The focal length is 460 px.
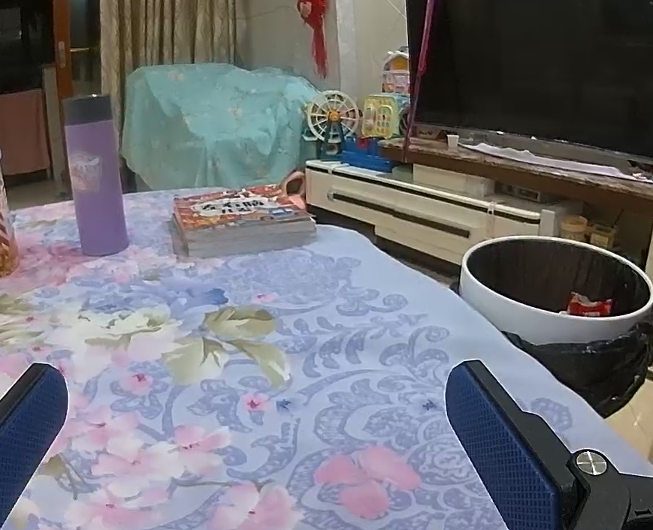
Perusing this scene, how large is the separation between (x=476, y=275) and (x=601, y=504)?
1.339ft

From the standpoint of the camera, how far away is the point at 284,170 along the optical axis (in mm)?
2103

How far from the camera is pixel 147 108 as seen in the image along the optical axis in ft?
7.262

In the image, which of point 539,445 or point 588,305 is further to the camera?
point 588,305

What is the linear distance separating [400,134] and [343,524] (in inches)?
70.74

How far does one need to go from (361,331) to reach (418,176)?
55.02 inches

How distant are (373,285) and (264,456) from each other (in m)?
0.226

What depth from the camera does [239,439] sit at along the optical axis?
0.249 metres

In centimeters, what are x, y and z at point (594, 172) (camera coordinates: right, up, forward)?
(82.7, 26.0, 122.5)

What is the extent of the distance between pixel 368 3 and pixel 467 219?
4.136ft

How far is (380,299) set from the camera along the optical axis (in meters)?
0.405

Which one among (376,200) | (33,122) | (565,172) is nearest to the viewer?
(565,172)

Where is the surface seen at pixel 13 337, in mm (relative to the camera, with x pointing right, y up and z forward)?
(-257, -66, 321)

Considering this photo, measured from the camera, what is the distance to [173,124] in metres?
2.059

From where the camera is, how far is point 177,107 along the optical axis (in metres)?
2.080

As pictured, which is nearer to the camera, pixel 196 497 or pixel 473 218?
pixel 196 497

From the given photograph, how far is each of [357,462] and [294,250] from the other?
330mm

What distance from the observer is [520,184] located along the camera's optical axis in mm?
1353

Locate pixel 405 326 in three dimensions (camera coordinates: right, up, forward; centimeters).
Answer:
(6.3, -4.8, 36.2)

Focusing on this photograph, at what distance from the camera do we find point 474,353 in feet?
1.070

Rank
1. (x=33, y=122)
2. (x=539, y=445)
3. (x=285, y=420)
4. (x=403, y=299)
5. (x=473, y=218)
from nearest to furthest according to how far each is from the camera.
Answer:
(x=539, y=445) → (x=285, y=420) → (x=403, y=299) → (x=473, y=218) → (x=33, y=122)

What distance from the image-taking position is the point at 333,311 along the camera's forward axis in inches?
15.32

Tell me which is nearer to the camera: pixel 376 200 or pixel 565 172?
pixel 565 172
